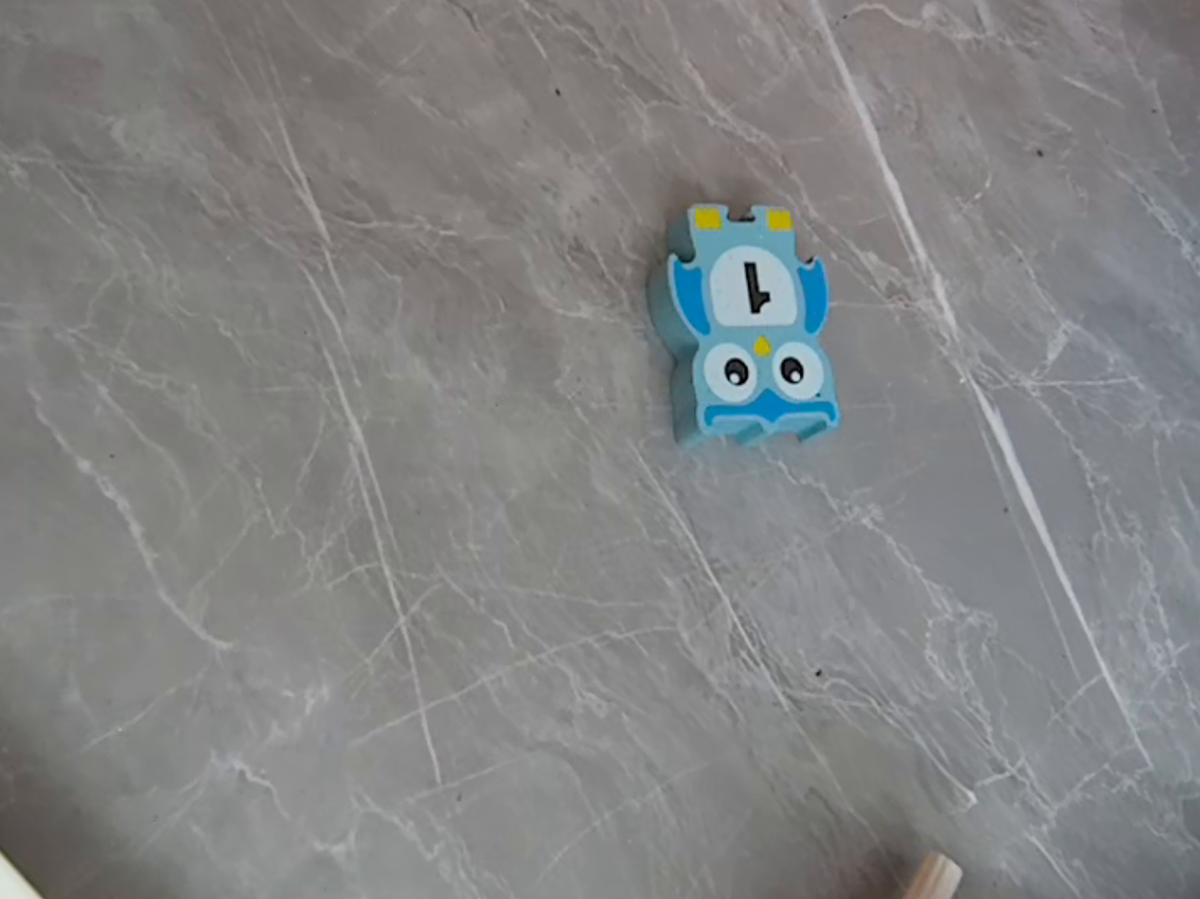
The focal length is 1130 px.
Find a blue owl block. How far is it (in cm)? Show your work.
Position in the image: (740, 298)
Edges: (733, 217), (753, 443)
Size in pixels = √((753 − 733)² + (443 − 217)²) = 227 px
Real size ≈ 6.7 cm
Distance = focal length × real size / size in pixels = 1130 × 6.7 / 227 = 33.4 cm
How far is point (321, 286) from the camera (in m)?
0.332
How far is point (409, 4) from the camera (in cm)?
36.3
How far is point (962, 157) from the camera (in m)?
0.411
